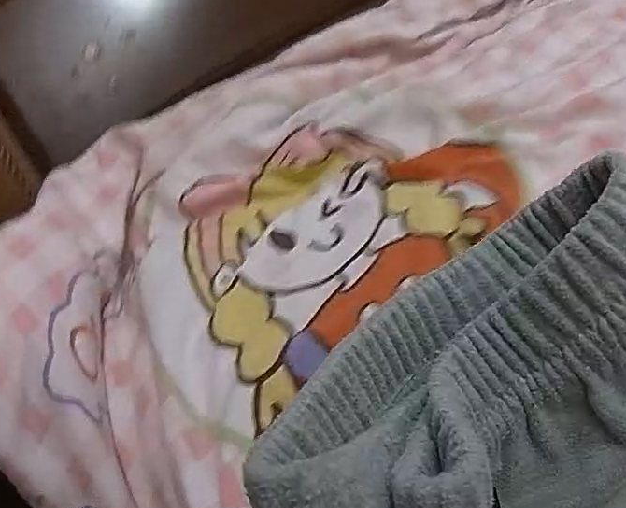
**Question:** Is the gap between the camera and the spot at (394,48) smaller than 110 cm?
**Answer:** yes

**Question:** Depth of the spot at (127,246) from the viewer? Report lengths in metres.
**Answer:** 0.402 m

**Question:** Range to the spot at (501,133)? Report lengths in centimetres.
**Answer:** 34.3 cm

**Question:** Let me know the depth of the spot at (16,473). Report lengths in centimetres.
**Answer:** 26.6 cm

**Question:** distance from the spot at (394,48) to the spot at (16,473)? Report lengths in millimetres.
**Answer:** 433 mm

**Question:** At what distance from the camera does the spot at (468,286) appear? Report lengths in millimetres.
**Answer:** 111 mm

